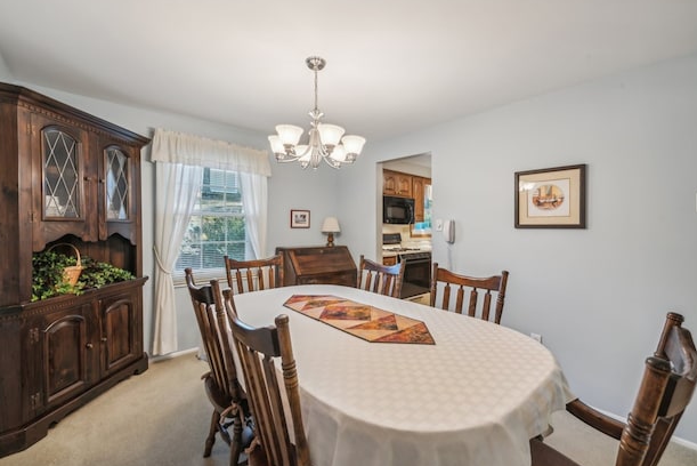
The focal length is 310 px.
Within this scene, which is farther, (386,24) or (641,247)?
(641,247)

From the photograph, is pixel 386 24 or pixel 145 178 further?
pixel 145 178

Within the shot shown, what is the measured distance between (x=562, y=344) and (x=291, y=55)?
282cm

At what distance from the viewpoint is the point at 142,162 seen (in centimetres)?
285

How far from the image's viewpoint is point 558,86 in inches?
91.5

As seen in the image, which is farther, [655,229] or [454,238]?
[454,238]

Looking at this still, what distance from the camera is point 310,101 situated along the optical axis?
2.61 meters

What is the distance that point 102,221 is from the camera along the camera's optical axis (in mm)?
2324

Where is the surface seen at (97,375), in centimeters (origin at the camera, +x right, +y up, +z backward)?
(-181, -102, -227)

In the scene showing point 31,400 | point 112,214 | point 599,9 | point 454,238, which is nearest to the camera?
point 599,9

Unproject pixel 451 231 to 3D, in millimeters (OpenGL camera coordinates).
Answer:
(993, 17, -3043)

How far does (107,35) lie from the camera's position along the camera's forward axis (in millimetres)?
1719

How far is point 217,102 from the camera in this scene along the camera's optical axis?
2671 millimetres

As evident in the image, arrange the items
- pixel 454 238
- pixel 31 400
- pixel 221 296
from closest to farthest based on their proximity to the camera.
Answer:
pixel 221 296 → pixel 31 400 → pixel 454 238

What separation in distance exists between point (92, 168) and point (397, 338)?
7.93 ft

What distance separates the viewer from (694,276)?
6.22ft

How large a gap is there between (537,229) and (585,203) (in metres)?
0.36

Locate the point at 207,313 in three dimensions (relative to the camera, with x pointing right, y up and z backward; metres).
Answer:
(-0.63, -0.36, -1.39)

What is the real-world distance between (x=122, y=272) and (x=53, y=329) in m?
0.64

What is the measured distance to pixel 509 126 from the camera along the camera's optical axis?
269 cm

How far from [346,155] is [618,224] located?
6.26 ft

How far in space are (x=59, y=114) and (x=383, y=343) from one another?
7.99 ft

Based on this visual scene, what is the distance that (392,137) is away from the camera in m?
3.68
